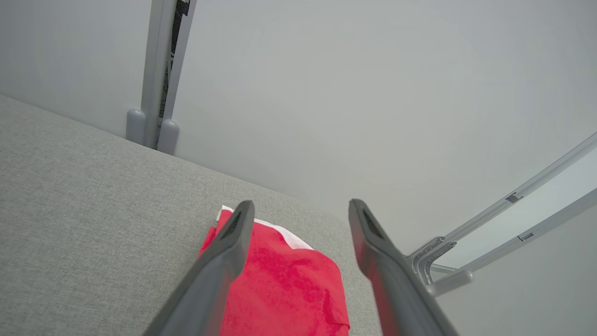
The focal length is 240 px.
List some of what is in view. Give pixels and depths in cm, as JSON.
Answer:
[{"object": "metal post", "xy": [159, 66], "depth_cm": 48.8}]

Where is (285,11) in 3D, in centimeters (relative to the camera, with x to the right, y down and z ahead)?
(-2.3, -28.3, 44.1)

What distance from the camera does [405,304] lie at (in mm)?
58

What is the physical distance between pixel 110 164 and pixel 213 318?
27.6 centimetres

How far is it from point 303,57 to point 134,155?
0.358 metres

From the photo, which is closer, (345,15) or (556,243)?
(345,15)

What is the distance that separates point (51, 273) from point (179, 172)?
0.167 m

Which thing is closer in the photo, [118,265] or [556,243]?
[118,265]

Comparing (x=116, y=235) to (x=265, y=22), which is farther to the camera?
(x=265, y=22)

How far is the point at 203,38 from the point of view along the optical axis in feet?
1.524

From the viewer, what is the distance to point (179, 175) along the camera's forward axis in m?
0.302

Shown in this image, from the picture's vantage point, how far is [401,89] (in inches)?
20.94

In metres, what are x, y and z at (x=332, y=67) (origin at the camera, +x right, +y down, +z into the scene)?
(0.069, -0.208, 0.502)

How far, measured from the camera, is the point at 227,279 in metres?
0.073

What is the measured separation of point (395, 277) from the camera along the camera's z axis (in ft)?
0.218

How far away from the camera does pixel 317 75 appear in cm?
51.1

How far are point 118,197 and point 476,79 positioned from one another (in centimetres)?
68.2

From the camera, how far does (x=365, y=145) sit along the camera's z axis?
0.619 metres
